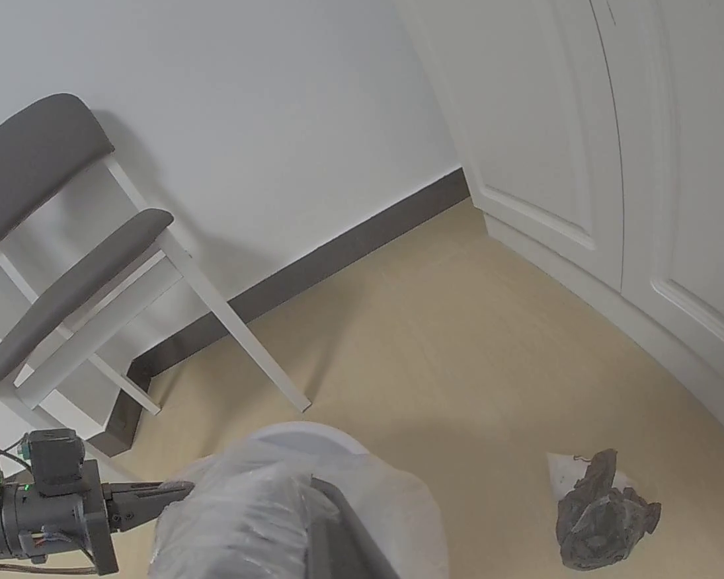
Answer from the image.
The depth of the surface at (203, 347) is 962 millimeters.
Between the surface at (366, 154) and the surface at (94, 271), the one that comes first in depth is the surface at (94, 271).
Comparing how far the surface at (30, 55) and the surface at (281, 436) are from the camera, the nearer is the surface at (281, 436).
